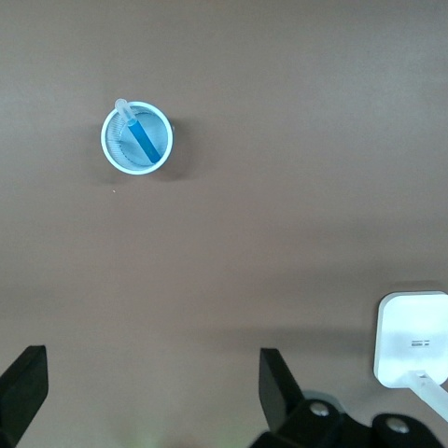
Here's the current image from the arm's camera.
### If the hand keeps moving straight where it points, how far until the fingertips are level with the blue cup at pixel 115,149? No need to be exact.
roughly 14 in

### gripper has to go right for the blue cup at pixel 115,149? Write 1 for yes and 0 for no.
0

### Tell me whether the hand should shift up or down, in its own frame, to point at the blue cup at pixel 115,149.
up

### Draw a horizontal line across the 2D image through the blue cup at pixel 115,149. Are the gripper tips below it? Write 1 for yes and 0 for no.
1

